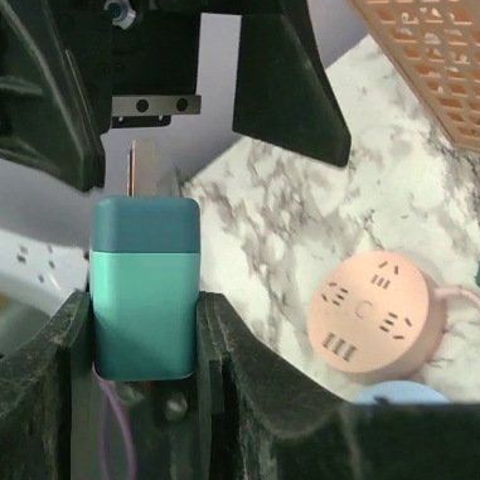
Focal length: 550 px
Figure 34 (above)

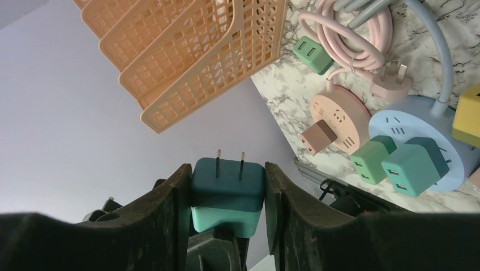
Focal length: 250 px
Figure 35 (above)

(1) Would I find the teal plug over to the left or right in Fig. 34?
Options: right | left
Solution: left
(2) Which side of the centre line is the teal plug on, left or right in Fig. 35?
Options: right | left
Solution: right
